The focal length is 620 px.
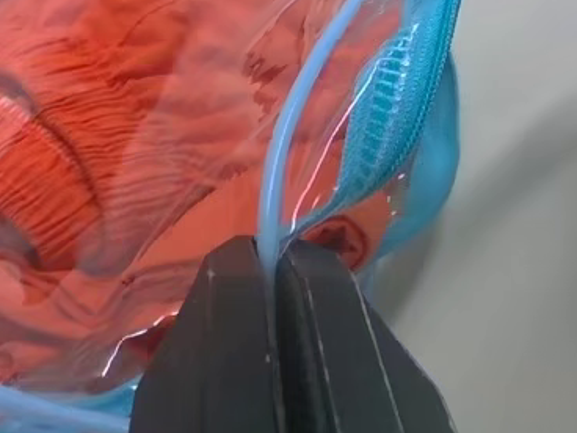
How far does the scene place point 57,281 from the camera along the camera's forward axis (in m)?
0.14

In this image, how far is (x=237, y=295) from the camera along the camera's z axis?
0.07 metres

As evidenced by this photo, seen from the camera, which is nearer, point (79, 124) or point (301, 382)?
point (301, 382)

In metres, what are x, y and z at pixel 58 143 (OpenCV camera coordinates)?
(-0.060, -0.019, 0.156)

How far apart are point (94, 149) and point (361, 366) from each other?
112mm

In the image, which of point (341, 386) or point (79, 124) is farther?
point (79, 124)

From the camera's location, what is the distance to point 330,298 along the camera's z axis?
73mm

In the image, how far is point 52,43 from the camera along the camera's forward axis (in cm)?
17.2

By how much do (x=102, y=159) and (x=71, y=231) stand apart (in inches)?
0.82

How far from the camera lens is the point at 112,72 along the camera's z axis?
170 mm

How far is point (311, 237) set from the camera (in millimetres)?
104

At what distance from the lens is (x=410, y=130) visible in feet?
0.34

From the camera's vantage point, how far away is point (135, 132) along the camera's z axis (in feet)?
0.53

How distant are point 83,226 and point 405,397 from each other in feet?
0.35

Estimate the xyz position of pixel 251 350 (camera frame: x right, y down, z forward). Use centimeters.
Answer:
(-0.4, 1.4, 6.5)

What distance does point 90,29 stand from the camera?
17.8 centimetres

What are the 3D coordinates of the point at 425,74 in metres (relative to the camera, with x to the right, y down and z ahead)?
(0.022, -0.023, 0.105)

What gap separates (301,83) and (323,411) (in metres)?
0.07

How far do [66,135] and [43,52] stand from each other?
3.0 centimetres
